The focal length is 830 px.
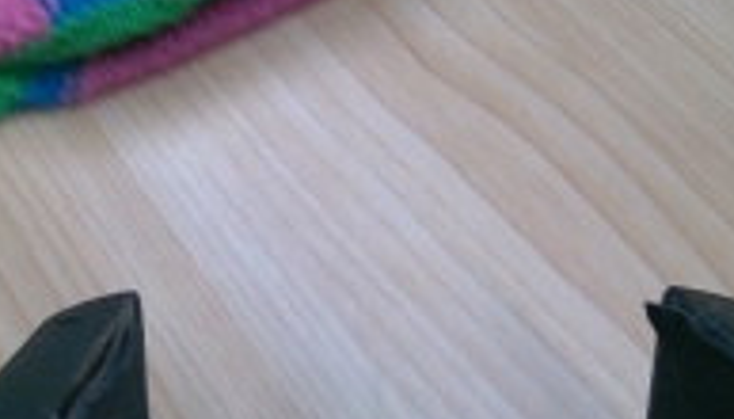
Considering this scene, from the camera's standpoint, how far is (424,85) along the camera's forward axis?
185 mm

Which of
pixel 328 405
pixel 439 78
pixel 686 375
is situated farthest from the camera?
pixel 439 78

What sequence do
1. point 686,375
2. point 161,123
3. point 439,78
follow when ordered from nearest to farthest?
point 686,375
point 161,123
point 439,78

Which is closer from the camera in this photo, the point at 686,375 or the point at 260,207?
the point at 686,375

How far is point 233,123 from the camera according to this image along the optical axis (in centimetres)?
16.7

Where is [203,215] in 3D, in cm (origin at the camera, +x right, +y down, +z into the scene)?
(-3.1, 0.1, 15.5)

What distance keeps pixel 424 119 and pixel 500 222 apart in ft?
0.092

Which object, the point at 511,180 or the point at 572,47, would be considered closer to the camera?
the point at 511,180

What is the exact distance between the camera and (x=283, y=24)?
0.604 ft

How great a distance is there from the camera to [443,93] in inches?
7.28

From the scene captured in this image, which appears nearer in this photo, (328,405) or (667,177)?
(328,405)

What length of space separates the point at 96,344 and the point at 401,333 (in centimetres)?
7.7

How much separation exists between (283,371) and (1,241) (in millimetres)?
54

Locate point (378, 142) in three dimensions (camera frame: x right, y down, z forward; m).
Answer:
(0.002, -0.013, 0.173)

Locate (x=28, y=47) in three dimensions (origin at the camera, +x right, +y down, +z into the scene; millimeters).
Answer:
(-62, -29, 151)

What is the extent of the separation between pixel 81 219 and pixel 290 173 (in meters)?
0.041

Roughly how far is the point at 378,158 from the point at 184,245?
0.146 ft

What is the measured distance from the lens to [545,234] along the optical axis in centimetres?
17.1

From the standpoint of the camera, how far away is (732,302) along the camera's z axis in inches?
3.66

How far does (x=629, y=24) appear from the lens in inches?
8.33

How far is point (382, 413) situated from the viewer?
14.2 cm

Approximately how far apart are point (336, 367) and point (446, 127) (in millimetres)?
61

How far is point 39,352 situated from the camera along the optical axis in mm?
80
